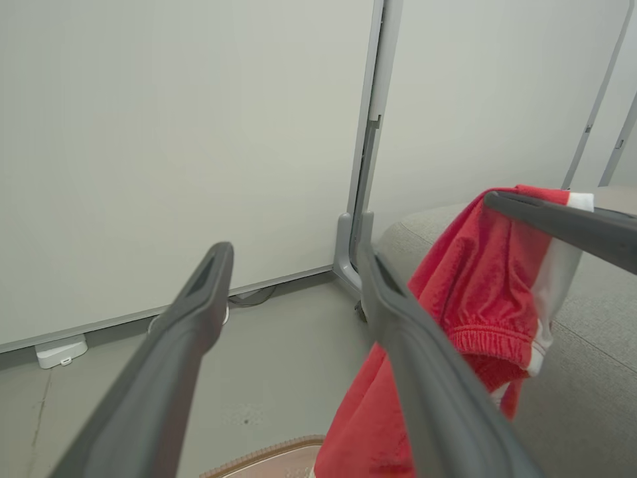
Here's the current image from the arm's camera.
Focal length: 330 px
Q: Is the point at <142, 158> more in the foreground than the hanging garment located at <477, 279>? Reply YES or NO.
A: NO
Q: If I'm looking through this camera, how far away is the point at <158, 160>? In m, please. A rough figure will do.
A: 0.60m
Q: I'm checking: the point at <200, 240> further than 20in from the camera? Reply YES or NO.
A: YES
